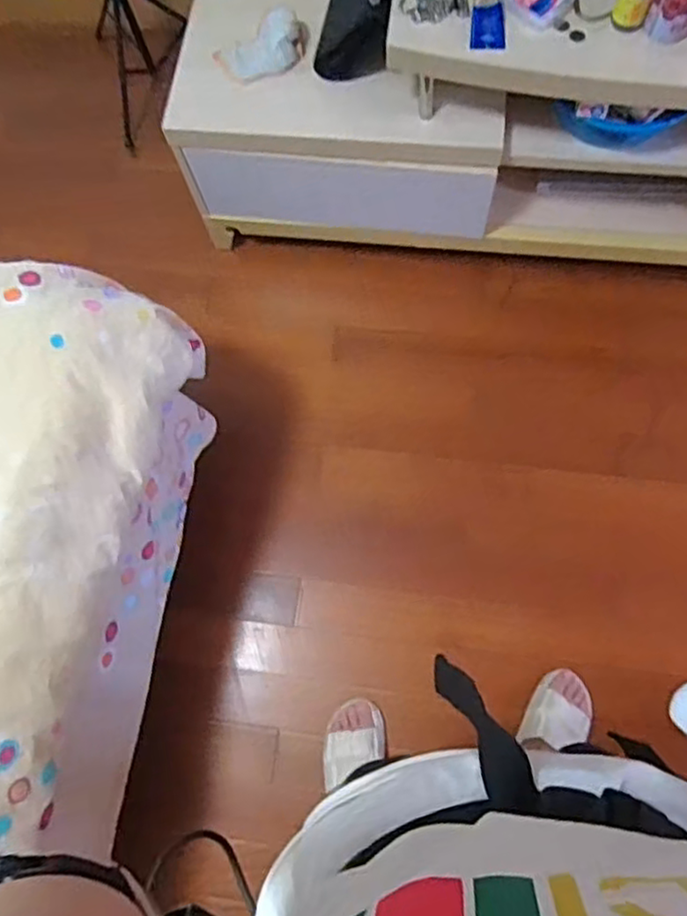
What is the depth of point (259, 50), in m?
1.16
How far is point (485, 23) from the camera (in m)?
1.00
